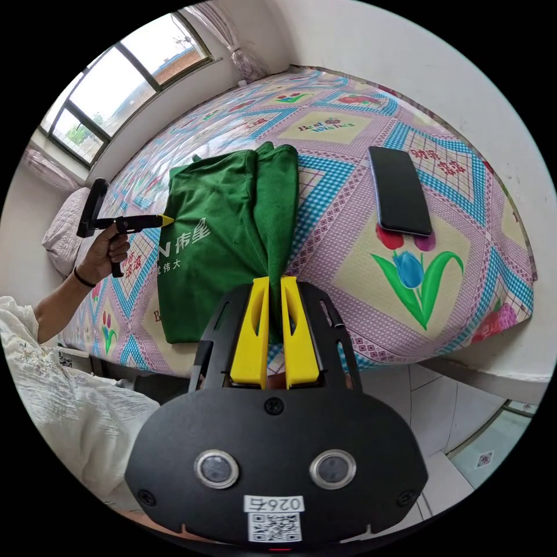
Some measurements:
<question>So how far away from us is the spot at 295,361 in this picture? I need it in mm.</question>
<answer>approximately 66 millimeters</answer>
<question>So how far away from us is the spot at 375,322 in this picture? I need it in mm.</question>
<answer>approximately 141 millimeters</answer>
<question>So how far away from us is the spot at 329,197 in this picture? I need it in mm.</question>
<answer>approximately 189 millimeters</answer>
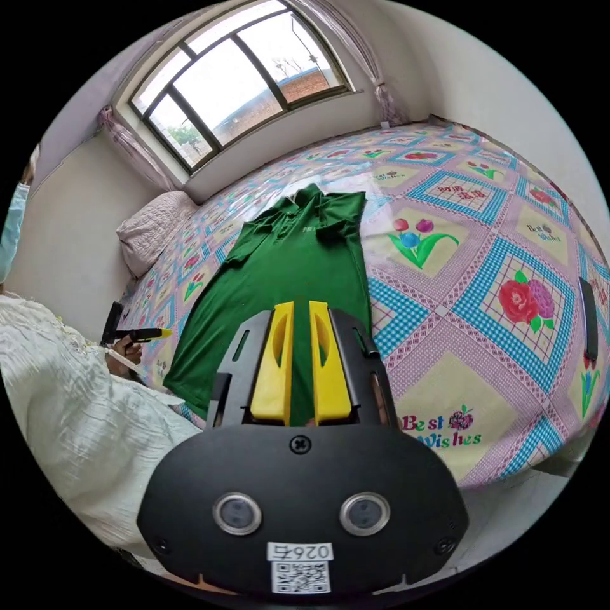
<question>So how far away from us is the spot at 369,462 in this picture? I need it in mm.</question>
<answer>approximately 39 millimeters</answer>
<question>So how far away from us is the spot at 220,452 in this picture? I need it in mm.</question>
<answer>approximately 40 millimeters</answer>
<question>So how far away from us is the spot at 255,193 in this picture? I need it in mm.</question>
<answer>approximately 893 millimeters</answer>
